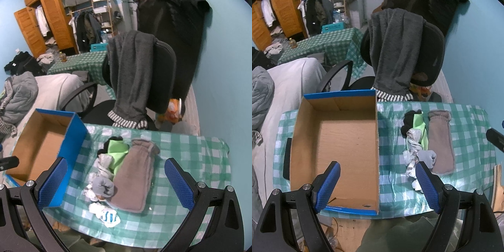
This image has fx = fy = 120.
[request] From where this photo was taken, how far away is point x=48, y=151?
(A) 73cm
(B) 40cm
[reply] B
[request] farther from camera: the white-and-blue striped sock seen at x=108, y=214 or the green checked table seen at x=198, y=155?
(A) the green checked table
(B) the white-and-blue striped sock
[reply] A
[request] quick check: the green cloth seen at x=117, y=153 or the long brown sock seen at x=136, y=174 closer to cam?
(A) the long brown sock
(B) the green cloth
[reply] A
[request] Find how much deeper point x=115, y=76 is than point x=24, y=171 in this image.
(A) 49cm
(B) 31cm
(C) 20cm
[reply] B
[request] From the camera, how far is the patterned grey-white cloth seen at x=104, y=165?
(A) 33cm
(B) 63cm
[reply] A
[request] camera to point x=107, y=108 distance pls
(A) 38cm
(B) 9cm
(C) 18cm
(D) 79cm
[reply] D
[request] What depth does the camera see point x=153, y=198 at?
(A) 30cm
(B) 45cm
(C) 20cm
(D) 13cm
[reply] A
